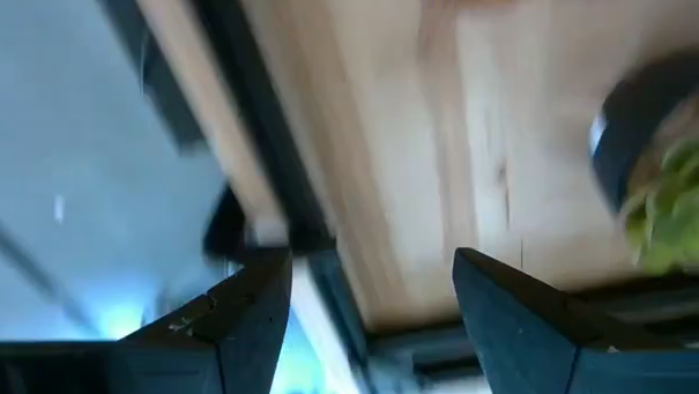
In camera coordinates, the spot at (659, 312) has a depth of 0.285 m.
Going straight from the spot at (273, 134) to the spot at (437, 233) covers 0.131 m.
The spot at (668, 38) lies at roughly 0.185 m from the camera.
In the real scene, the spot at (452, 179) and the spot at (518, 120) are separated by 0.051 m, point to point.
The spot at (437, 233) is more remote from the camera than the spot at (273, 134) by 0.057 m.
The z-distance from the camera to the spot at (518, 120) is 0.211 m.
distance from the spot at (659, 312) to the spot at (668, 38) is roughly 0.212 m
